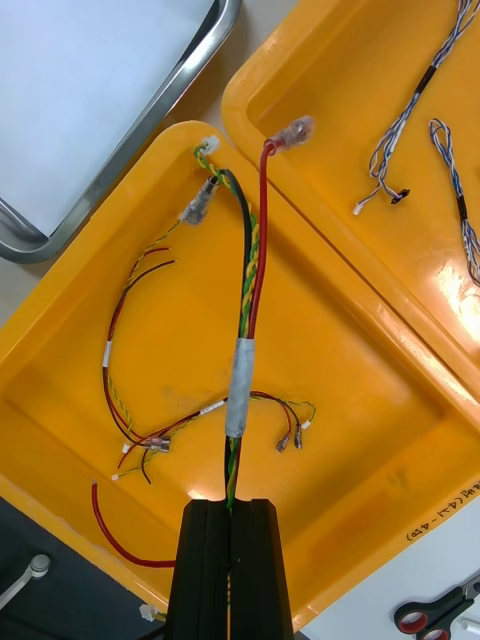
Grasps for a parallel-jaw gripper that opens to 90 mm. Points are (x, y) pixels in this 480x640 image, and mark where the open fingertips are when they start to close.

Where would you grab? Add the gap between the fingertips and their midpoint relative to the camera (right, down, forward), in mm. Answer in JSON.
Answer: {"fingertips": [[369, 224], [416, 161]], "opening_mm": 56, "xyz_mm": [123, -96, 301]}

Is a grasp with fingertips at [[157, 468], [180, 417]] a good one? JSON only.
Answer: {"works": true}

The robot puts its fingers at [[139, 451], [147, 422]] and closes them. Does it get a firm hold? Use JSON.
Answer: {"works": true}

